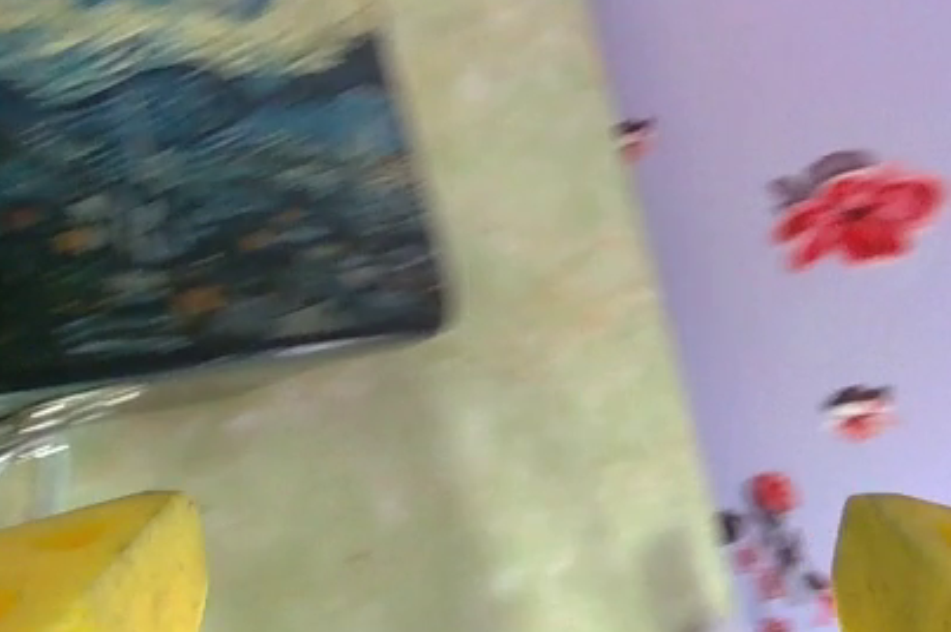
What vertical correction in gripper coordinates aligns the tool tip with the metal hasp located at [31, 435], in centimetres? down by 5.4 centimetres
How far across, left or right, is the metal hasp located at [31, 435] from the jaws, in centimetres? left by 9.3 centimetres
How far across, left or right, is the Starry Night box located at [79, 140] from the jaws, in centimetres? left by 8.8 centimetres
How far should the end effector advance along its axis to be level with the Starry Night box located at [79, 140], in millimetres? about 94 millimetres
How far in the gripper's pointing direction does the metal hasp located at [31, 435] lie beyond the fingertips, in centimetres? about 6.1 centimetres
